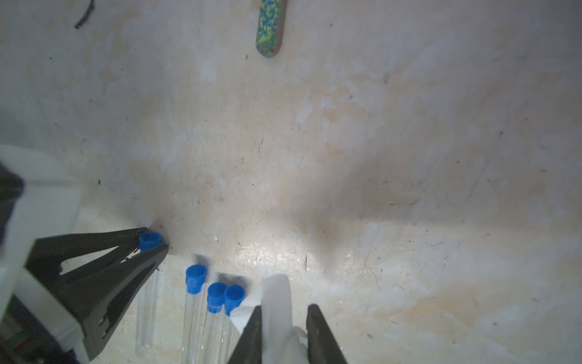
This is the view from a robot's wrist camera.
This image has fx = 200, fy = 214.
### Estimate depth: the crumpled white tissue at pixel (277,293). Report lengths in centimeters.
9.5 centimeters.

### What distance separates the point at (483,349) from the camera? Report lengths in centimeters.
12.2 centimeters.

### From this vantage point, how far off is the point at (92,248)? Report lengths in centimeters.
14.5 centimeters.

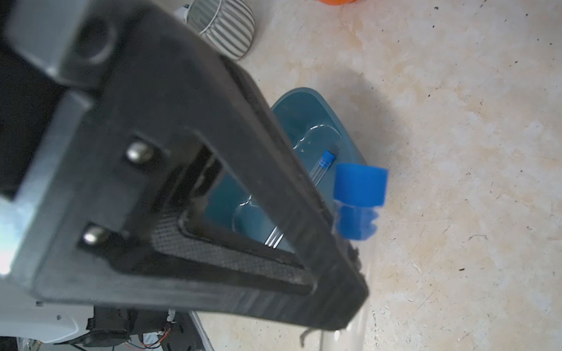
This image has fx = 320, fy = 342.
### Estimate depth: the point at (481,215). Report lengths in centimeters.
28.4 centimeters.

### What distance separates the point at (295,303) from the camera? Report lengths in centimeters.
8.4 centimeters.

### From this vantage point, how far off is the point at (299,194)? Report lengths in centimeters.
7.8 centimeters.

